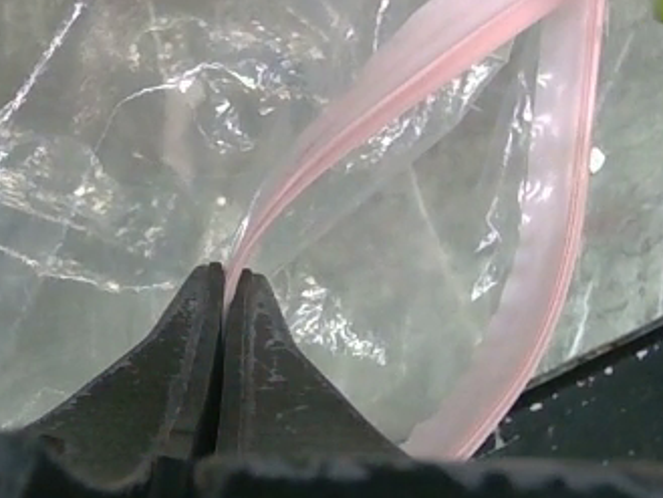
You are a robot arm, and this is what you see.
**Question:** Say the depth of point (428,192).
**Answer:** 30.7 centimeters

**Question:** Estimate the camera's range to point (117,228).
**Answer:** 24.4 centimeters

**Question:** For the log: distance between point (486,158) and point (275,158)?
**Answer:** 9.1 centimeters

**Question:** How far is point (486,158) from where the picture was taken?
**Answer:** 32.0 centimeters

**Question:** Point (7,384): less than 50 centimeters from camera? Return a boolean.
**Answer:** True

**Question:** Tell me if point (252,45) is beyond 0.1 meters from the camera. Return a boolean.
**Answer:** True

